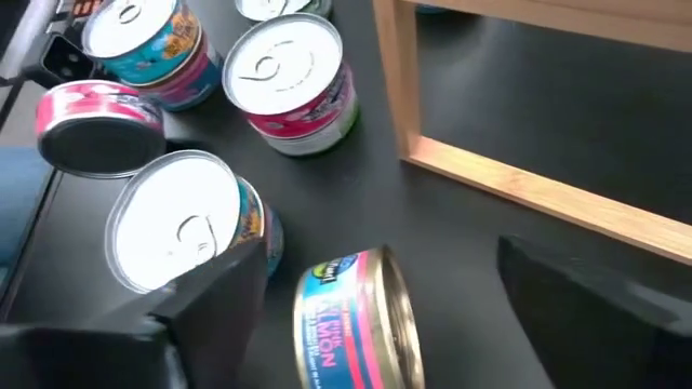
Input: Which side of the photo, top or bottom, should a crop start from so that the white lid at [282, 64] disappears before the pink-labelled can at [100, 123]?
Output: top
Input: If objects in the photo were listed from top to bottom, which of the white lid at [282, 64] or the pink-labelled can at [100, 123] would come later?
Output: the pink-labelled can
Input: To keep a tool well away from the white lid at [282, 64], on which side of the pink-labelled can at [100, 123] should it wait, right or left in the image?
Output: left
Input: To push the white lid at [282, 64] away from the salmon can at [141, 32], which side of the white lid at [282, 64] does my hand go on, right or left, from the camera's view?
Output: left
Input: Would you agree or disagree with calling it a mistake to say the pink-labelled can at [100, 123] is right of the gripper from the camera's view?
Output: agree
